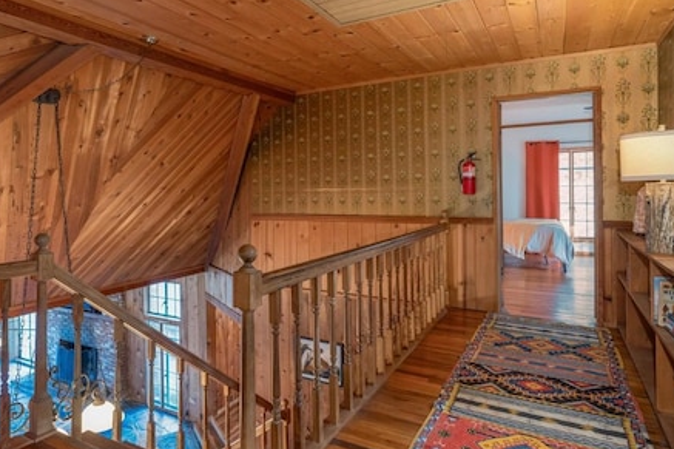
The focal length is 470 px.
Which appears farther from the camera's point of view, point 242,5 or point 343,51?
point 343,51

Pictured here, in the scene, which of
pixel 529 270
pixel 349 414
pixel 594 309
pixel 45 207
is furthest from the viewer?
pixel 529 270

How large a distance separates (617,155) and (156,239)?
4.63 meters

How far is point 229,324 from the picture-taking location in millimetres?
6358

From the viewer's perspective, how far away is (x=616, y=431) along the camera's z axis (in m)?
2.53

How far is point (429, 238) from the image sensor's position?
4146 mm

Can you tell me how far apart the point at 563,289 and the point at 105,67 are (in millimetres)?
5534

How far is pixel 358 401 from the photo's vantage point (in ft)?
8.74

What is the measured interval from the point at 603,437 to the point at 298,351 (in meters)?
1.58

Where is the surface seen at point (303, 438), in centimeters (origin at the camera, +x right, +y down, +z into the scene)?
(-16, 93, 209)

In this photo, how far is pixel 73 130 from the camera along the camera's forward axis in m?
3.35

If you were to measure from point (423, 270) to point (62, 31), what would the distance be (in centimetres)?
311

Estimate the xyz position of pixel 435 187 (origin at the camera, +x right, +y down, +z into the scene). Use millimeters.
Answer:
(958, -379, 4824)

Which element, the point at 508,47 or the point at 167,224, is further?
the point at 167,224

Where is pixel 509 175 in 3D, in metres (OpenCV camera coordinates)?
(3.08, -0.92, 8.95)

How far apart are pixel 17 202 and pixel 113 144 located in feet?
2.98

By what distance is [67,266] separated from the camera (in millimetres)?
4543

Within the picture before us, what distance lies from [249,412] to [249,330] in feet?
0.98

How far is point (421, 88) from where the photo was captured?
187 inches

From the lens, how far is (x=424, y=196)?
489 cm

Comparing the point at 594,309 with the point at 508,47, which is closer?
the point at 508,47

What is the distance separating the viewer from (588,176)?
9.17 meters

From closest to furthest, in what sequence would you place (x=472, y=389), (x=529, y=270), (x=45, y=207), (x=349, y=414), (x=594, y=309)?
(x=349, y=414) < (x=472, y=389) < (x=45, y=207) < (x=594, y=309) < (x=529, y=270)
